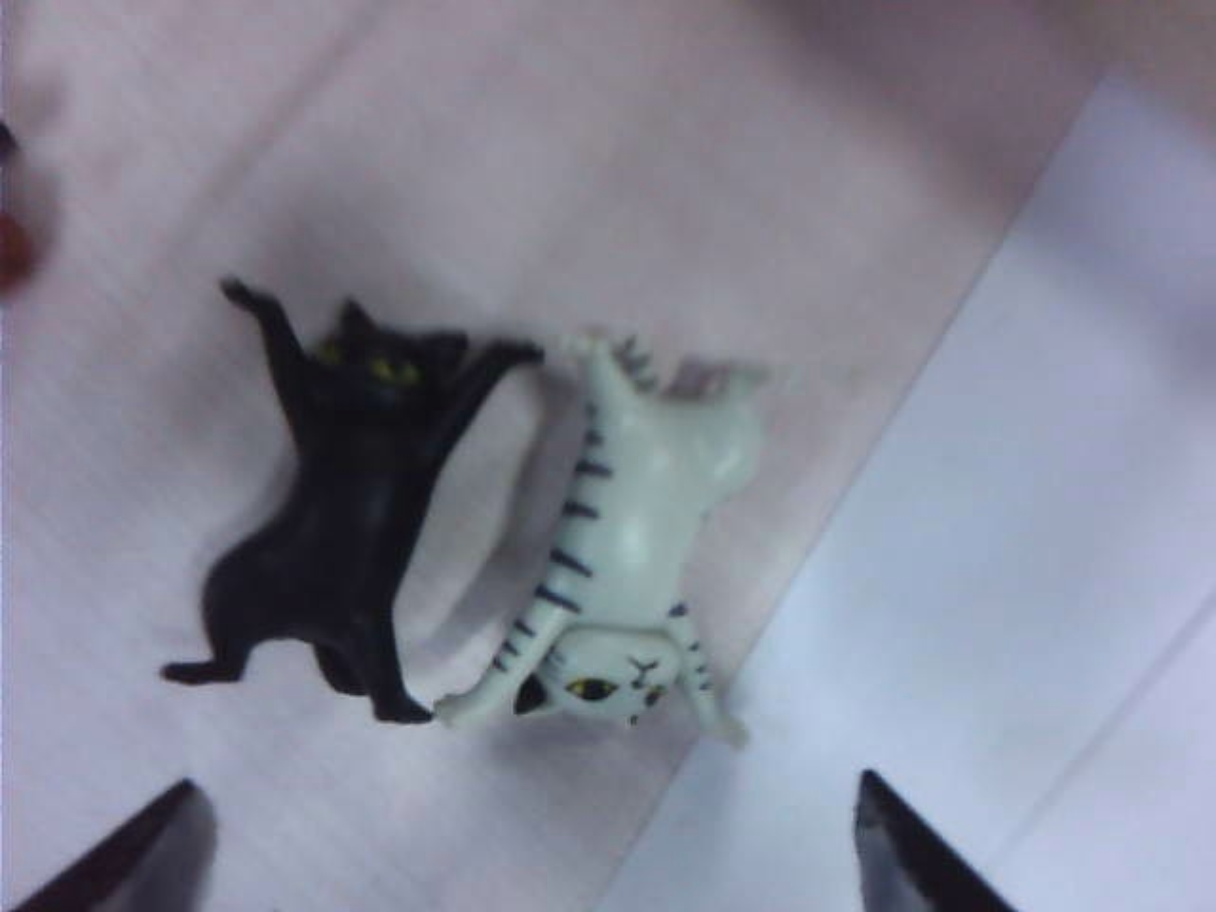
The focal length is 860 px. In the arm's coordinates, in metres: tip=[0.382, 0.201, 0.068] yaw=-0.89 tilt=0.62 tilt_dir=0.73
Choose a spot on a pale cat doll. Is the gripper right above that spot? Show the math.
Pale cat doll: pixel (601, 645)
Where the gripper would land: (570, 720)
Offset right in the picture ≈ 0.005 m
Offset up in the picture ≈ 0.014 m
Picture right, in the arm's axes = (cos(yaw), sin(yaw)) = (cos(-0.89), sin(-0.89)) = (0.629, -0.777)
Picture up, in the arm's axes = (-sin(yaw), cos(yaw)) = (0.777, 0.629)
Move = offset right · picture right + offset up · picture up = 0.005 · (0.629, -0.777) + 0.014 · (0.777, 0.629) = (0.014, 0.005) m
Goal = tip + move = (0.382, 0.201) + (0.014, 0.005) = (0.396, 0.206) m
Distance to move = √(0.014² + 0.005²) = 0.015 m
Lined up (within 0.02 m)? 0.015 < 0.02, so yes
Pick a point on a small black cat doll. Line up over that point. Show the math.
Small black cat doll: pixel (377, 407)
Where the gripper would land: (570, 720)
Offset right in the picture ≈ -0.025 m
Offset up in the picture ≈ 0.045 m
Picture right, in the arm's axes = (cos(yaw), sin(yaw)) = (cos(-0.89), sin(-0.89)) = (0.629, -0.777)
Picture up, in the arm's axes = (-sin(yaw), cos(yaw)) = (0.777, 0.629)
Move = offset right · picture right + offset up · picture up = -0.025 · (0.629, -0.777) + 0.045 · (0.777, 0.629) = (0.019, 0.048) m
Goal = tip + move = (0.382, 0.201) + (0.019, 0.048) = (0.401, 0.249) m
Distance to move = √(0.019² + 0.048²) = 0.052 m
Already lined up (within 0.02 m)? 0.052 ≥ 0.02, so no
